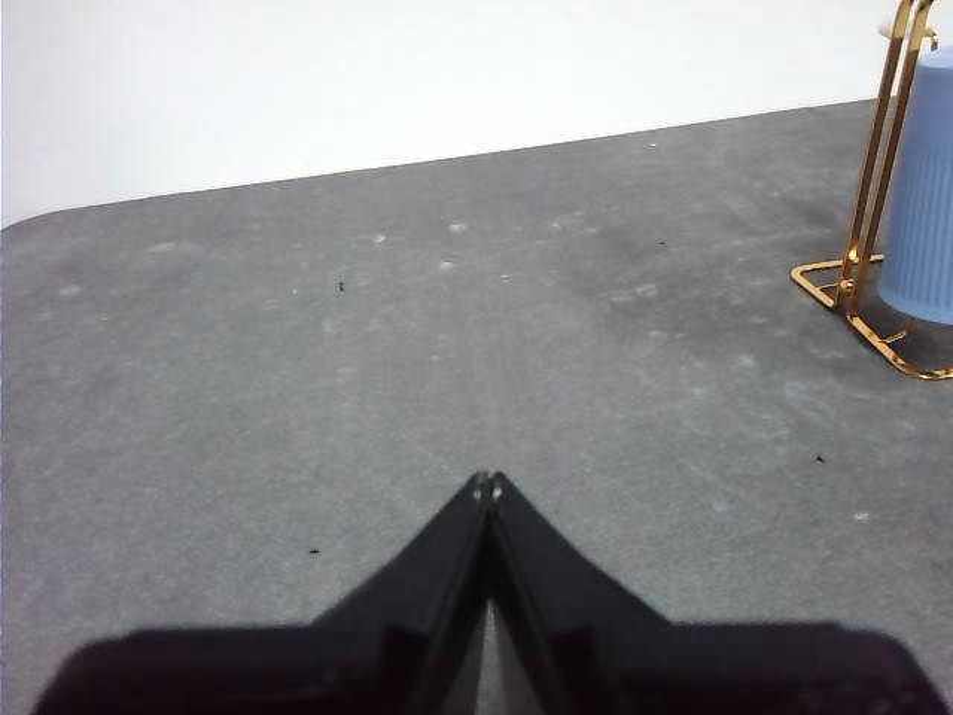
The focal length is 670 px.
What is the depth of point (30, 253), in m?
0.596
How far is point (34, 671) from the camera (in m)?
0.248
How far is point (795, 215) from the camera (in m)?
0.519
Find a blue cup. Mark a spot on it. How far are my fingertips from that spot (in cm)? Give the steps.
Where the fingertips would meet: pixel (487, 495), depth ≈ 13.3 cm
Blue cup: pixel (918, 267), depth ≈ 30.9 cm
Forward = object depth - fingertip depth = 30.9 - 13.3 = 17.6 cm
Right of the fingertips ≈ 19.6 cm
Down from the fingertips ≈ -6.8 cm
Distance = √(forward² + right² + down²) = √(17.6² + 19.6² + (-6.8)²) = 27.2 cm
